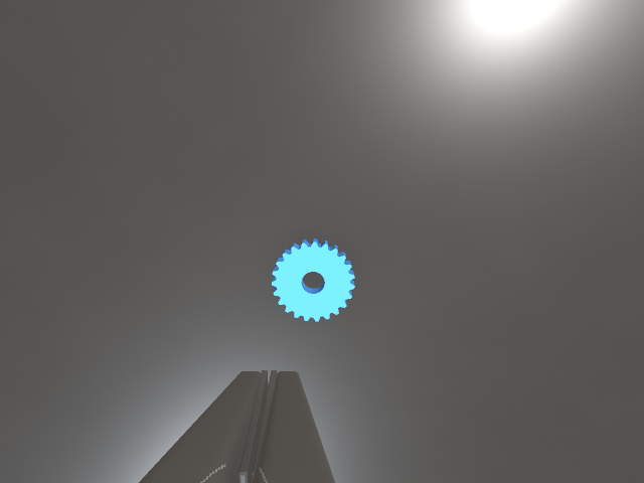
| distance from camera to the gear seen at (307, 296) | 20.9 centimetres |
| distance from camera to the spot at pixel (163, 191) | 20.6 centimetres |
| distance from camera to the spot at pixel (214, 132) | 19.9 centimetres |
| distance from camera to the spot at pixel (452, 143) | 19.9 centimetres |
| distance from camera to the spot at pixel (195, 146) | 20.1 centimetres |
